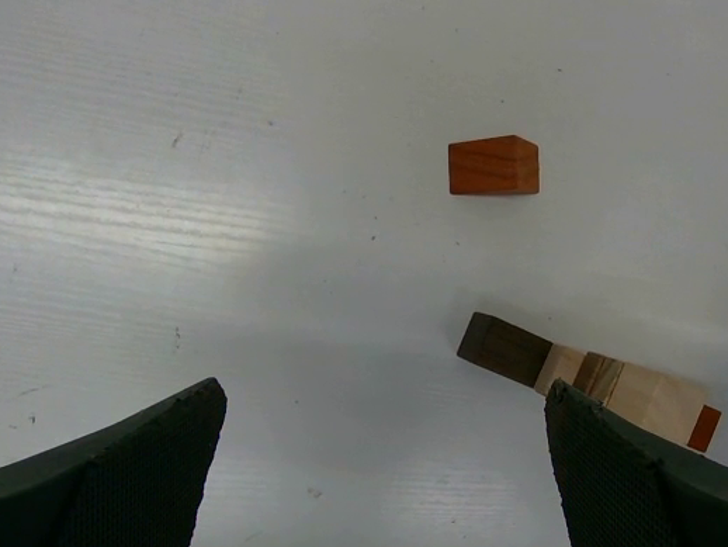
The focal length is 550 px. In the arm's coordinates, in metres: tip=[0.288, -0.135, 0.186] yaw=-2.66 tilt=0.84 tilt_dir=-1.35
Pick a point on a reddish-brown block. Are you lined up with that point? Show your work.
Reddish-brown block: at (492, 165)
Spot straight below the gripper: (308, 331)
Gap right in the picture ≈ 0.101 m
Gap up in the picture ≈ 0.095 m
Picture right, in the arm's axes = (cos(yaw), sin(yaw)) = (cos(-2.66), sin(-2.66)) = (-0.886, -0.463)
Picture up, in the arm's axes = (-sin(yaw), cos(yaw)) = (0.463, -0.886)
Move = gap right · picture right + gap up · picture up = 0.101 · (-0.886, -0.463) + 0.095 · (0.463, -0.886) = (-0.046, -0.131) m
New position = tip + move = (0.288, -0.135) + (-0.046, -0.131) = (0.242, -0.266) m
Distance to move = √((-0.046)² + (-0.131)²) = 0.139 m
Lined up (within 0.02 m)? 0.139 ≥ 0.02, so no
